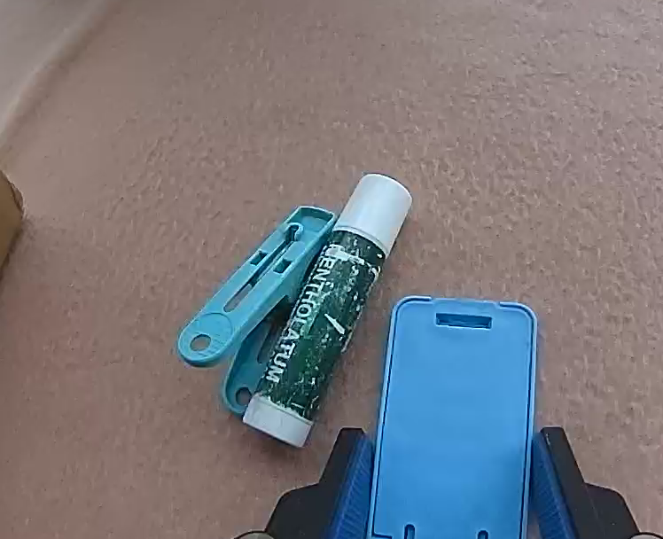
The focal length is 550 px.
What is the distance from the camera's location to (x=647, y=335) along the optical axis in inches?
4.80

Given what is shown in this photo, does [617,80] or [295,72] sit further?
[295,72]

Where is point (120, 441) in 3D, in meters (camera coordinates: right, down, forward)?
(-0.061, 0.046, 0.140)

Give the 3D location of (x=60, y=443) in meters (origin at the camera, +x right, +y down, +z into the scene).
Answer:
(-0.083, 0.049, 0.144)

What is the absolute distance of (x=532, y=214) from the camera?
0.469 feet

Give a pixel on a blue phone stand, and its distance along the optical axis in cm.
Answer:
(452, 451), 11.4 cm

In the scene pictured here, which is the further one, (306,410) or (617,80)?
(617,80)

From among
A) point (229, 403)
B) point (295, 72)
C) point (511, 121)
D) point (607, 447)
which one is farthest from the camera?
point (295, 72)

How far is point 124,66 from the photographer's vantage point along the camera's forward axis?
0.208 meters

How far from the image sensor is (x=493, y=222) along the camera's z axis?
14.4cm

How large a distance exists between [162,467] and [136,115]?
12.6cm

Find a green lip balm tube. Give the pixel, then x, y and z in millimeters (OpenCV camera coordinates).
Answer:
(328, 309), at (-1, 9, 127)

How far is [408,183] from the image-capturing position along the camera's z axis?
6.09 inches

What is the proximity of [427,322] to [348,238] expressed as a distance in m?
0.028

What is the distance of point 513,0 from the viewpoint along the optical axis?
18.3 cm

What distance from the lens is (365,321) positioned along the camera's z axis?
0.140 metres

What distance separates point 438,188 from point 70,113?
0.155 meters

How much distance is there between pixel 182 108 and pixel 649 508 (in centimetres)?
19.1

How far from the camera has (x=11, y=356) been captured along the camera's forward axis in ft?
0.525

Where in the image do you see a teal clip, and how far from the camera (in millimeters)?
[253, 300], 123 millimeters
